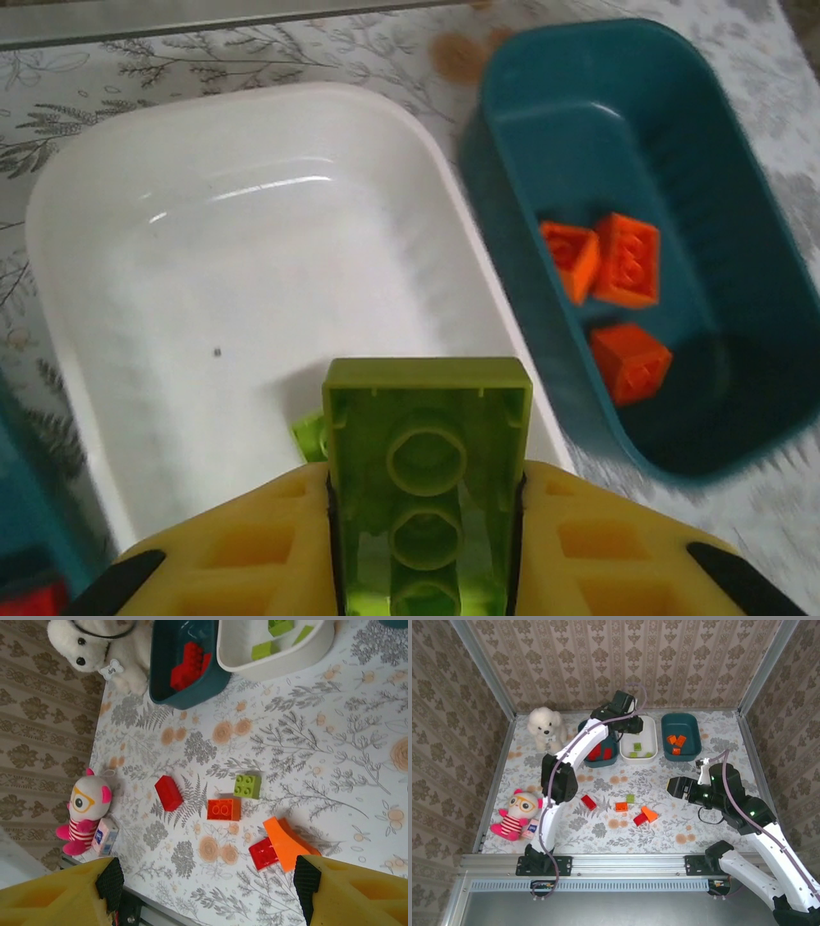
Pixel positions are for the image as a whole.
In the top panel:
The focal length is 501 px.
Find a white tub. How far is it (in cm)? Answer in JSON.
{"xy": [193, 155], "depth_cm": 21.8}
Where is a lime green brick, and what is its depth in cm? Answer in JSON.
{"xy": [428, 434], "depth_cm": 8.1}
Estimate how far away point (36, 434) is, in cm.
21.0
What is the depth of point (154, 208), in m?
0.23
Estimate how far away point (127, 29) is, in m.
0.26
